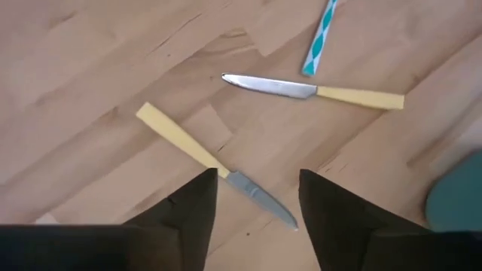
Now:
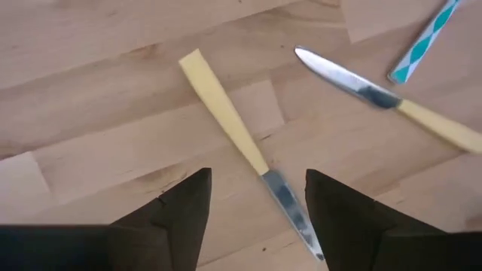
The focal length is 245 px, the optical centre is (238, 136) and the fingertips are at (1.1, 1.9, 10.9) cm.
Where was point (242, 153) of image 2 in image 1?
[205, 166]
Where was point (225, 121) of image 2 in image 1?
[185, 146]
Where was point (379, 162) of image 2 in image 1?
[318, 139]
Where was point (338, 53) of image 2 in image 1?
[256, 68]
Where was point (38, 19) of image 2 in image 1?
[26, 117]
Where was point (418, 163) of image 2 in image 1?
[350, 131]
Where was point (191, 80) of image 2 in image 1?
[150, 124]
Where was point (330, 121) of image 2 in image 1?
[267, 120]
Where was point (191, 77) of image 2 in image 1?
[149, 122]
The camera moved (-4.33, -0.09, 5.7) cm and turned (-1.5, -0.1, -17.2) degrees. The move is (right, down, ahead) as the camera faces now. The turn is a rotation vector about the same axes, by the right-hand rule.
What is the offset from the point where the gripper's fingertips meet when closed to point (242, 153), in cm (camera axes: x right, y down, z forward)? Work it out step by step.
Match in image 1: (205, 166)
Lens distortion: small
Without the rotation = (205, 166) rotated by (1.5, 0.1, 17.2) degrees = (199, 149)
Disparity in x = 199 - 242 = -43 px
Pixels from centre = 199 - 238 = -39 px
Depth = (focal length * move right - pixels from centre * move ahead) / disparity = (245 * (-4.33) - (-39) * 5.7) / (-43) = (-1060.85 - (-222.3)) / (-43) = -838.55 / (-43) = 19.5 cm
Right of the camera = (x - centre x) * depth / focal length = (242 - 238) * 19.5 / 245 = 0.3 cm
Down from the camera = (y - centre y) * depth / focal length = (153 - 136) * 19.5 / 245 = 1.4 cm
Offset = (right, down, depth) - fingertips = (0.3, 1.4, 19.5) - (1.1, 1.9, 10.9) = (-0.8, -0.5, 8.6) cm
Between the fingers? no
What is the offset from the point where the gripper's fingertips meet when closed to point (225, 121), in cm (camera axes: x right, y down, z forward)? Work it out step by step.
Match in image 1: (185, 146)
Lens distortion: small
Without the rotation = (185, 146) rotated by (1.5, 0.1, 17.2) degrees = (186, 124)
Disparity in x = 186 - 225 = -39 px
Pixels from centre = 186 - 238 = -52 px
Depth = (focal length * move right - pixels from centre * move ahead) / disparity = (245 * (-4.33) - (-52) * 5.7) / (-39) = (-1060.85 - (-296.4)) / (-39) = -764.45 / (-39) = 19.6 cm
Right of the camera = (x - centre x) * depth / focal length = (225 - 238) * 19.6 / 245 = -1.0 cm
Down from the camera = (y - centre y) * depth / focal length = (121 - 136) * 19.6 / 245 = -1.2 cm
Offset = (right, down, depth) - fingertips = (-1.0, -1.2, 19.6) - (1.1, 1.9, 10.9) = (-2.1, -3.1, 8.7) cm
Between the fingers? no
